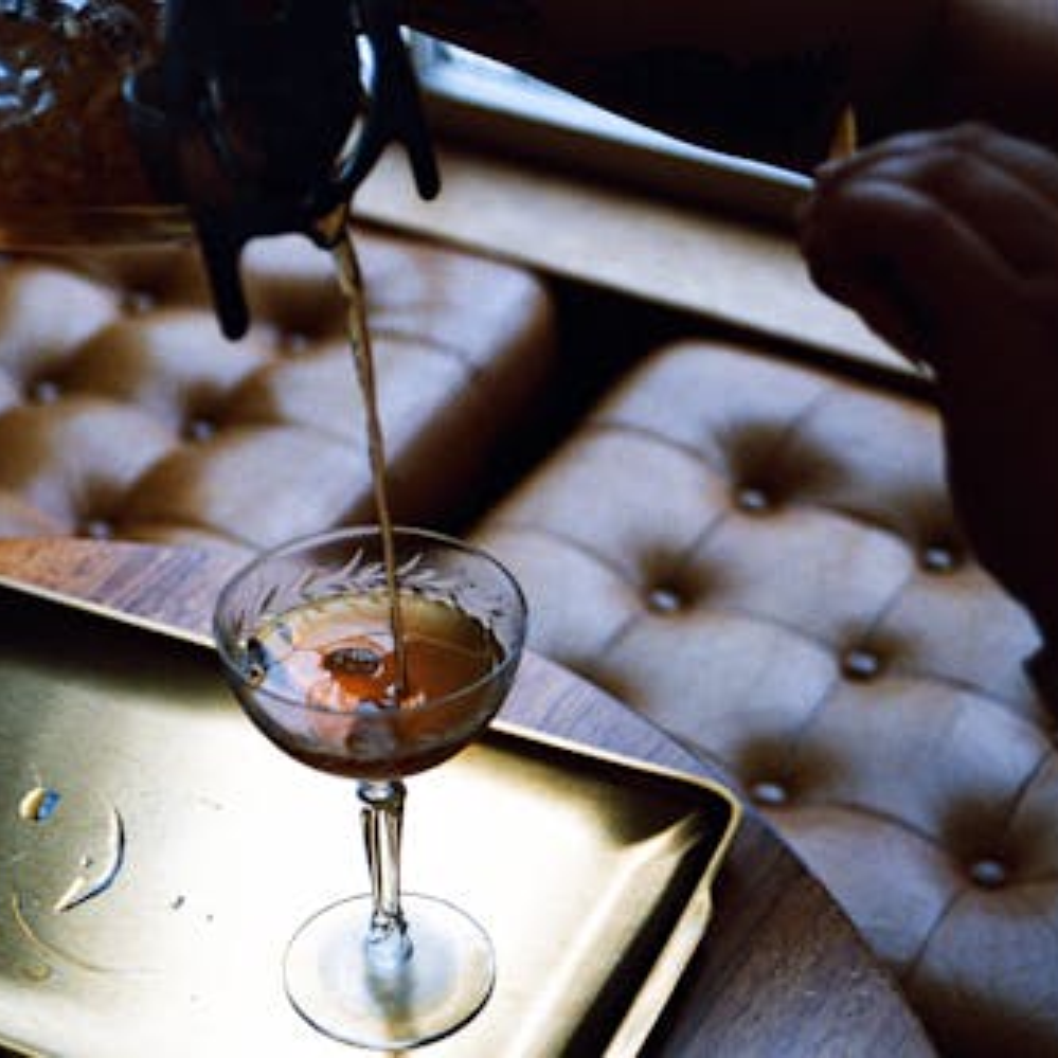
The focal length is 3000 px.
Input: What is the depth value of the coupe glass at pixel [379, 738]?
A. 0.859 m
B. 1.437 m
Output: A.
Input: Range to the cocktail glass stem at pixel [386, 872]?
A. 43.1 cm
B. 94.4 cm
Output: B.
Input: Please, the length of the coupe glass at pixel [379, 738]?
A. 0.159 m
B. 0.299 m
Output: A.
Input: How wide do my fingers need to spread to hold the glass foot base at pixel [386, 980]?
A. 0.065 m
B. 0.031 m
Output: A.
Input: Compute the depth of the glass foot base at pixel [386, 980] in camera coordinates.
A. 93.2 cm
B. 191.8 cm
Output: A.
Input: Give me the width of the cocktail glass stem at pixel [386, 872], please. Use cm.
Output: 1.0 cm
